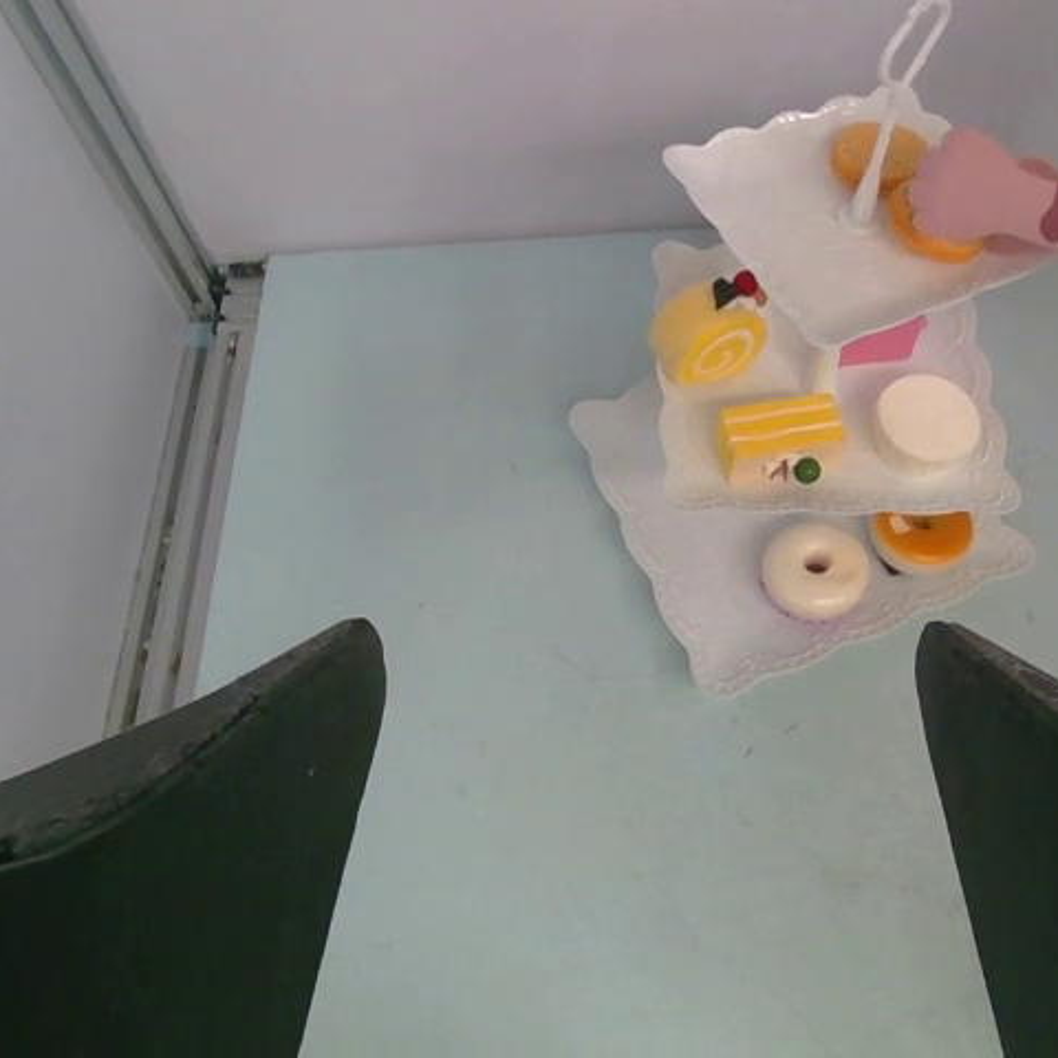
In the robot's view, is the white round narrower than 4 cm? True or false? -> False
In image coordinates, must the yellow roll move up or down to reach the white doughnut? -> Down
Which horizontal direction does the yellow roll take toward the white round in this image, right or left? -> Right
Left or right: in which direction does the yellow wedge need to move to be horizontally centred, with the camera kept still? -> Left
In the wrist camera's frame, what's the left/right, up/down and forward/back translation from the white doughnut located at (814, 569) to the yellow wedge located at (783, 426)? -> 3.5 cm to the left, 8.1 cm up, 10.8 cm back
